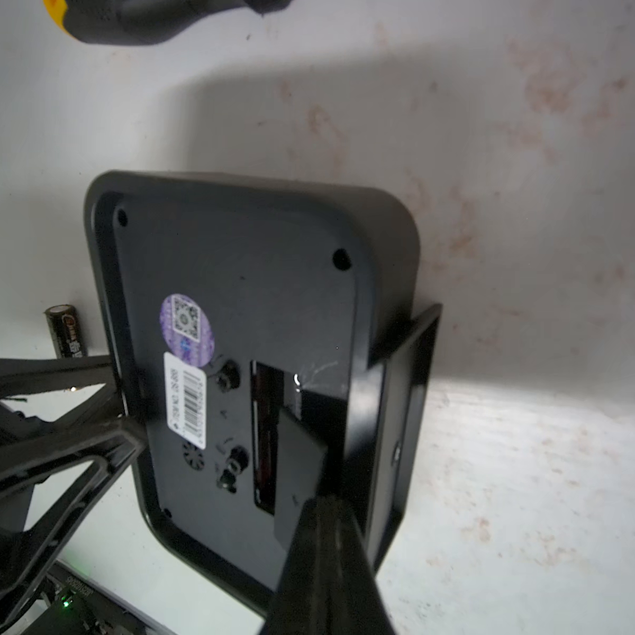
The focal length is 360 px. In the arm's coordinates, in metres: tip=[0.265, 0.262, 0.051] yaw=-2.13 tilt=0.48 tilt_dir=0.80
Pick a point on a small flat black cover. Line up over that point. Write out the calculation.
Small flat black cover: pixel (300, 466)
Going straight down, the gripper lands at: (378, 418)
Offset right in the picture ≈ -0.008 m
Offset up in the picture ≈ 0.011 m, ignoring height (the point only appears below the landing spot because of the viewpoint)
Picture right, in the arm's axes = (cos(yaw), sin(yaw)) = (cos(-2.13), sin(-2.13)) = (-0.531, -0.848)
Picture up, in the arm's axes = (-sin(yaw), cos(yaw)) = (0.848, -0.531)
Move = offset right · picture right + offset up · picture up = -0.008 · (-0.531, -0.848) + 0.011 · (0.848, -0.531) = (0.014, 0.001) m
Target = tip + move = (0.265, 0.262) + (0.014, 0.001) = (0.279, 0.263) m
Distance to move = √(0.014² + 0.001²) = 0.014 m
Already lined up (within 0.02 m)? 0.014 < 0.02, so yes
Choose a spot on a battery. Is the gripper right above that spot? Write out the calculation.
Battery: pixel (63, 328)
Going straight down, the gripper lands at: (378, 418)
Offset right in the picture ≈ -0.185 m
Offset up in the picture ≈ 0.001 m
Picture right, in the arm's axes = (cos(yaw), sin(yaw)) = (cos(-2.13), sin(-2.13)) = (-0.531, -0.848)
Picture up, in the arm's axes = (-sin(yaw), cos(yaw)) = (0.848, -0.531)
Move = offset right · picture right + offset up · picture up = -0.185 · (-0.531, -0.848) + 0.001 · (0.848, -0.531) = (0.099, 0.156) m
Target = tip + move = (0.265, 0.262) + (0.099, 0.156) = (0.364, 0.418) m
Distance to move = √(0.099² + 0.156²) = 0.185 m
Lined up (within 0.02 m)? 0.185 ≥ 0.02, so no
